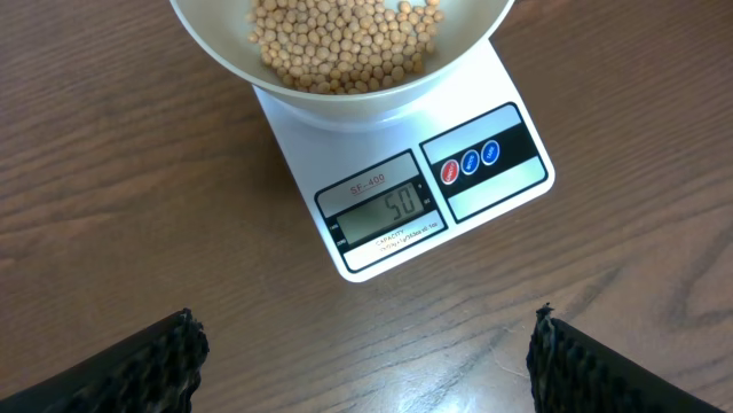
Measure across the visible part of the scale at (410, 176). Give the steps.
True span ~ 15.1 cm
Edges: (299, 189), (515, 89)
Apparent span = sqrt((515 - 299)**2 + (189 - 89)**2) = 238 px
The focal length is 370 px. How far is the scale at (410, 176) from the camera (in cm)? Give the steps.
Distance = focal length * true span / apparent span = 370 * 15.1 / 238 = 23.5 cm
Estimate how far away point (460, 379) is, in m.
0.23
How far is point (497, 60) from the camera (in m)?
0.24
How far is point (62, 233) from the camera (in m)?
0.25
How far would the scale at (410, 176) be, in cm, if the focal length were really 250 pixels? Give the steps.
Distance = focal length * true span / apparent span = 250 * 15.1 / 238 = 15.9 cm
